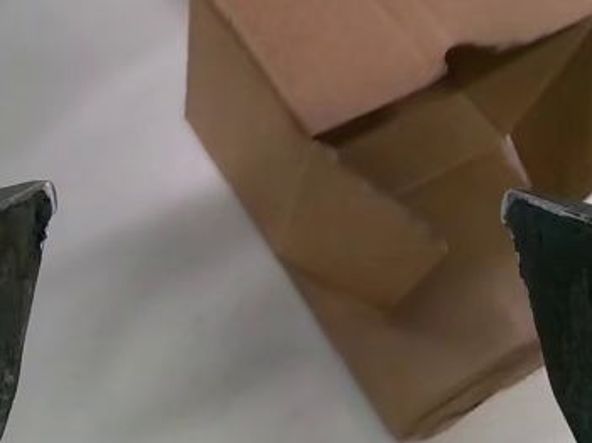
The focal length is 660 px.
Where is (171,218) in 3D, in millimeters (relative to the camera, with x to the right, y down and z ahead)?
(-40, -1, 211)

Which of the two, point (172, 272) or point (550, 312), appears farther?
point (172, 272)

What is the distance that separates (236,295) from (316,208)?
1.60 inches

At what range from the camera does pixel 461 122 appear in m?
0.21

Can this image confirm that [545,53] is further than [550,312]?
Yes

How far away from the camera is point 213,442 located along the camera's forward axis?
6.96 inches

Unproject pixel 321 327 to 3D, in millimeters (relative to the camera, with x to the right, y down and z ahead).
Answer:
(7, 31, 197)

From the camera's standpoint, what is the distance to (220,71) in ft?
0.61

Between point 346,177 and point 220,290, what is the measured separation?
0.06 metres

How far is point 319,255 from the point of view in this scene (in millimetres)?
194

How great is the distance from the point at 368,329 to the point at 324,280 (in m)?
0.02

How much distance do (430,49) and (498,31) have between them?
0.071 feet

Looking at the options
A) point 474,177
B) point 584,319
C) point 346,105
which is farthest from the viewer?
point 474,177

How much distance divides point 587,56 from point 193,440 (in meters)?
0.15

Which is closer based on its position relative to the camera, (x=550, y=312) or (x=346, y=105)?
(x=550, y=312)

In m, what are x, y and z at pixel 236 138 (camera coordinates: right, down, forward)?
(-0.018, -0.025, 0.197)

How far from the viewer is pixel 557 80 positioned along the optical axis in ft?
0.67

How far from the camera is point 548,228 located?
0.312ft

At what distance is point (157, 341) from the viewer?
7.43 inches

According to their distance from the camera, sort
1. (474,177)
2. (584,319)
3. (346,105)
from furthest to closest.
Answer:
(474,177) → (346,105) → (584,319)

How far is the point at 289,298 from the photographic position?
201mm

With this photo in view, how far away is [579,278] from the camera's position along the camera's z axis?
8.6 cm
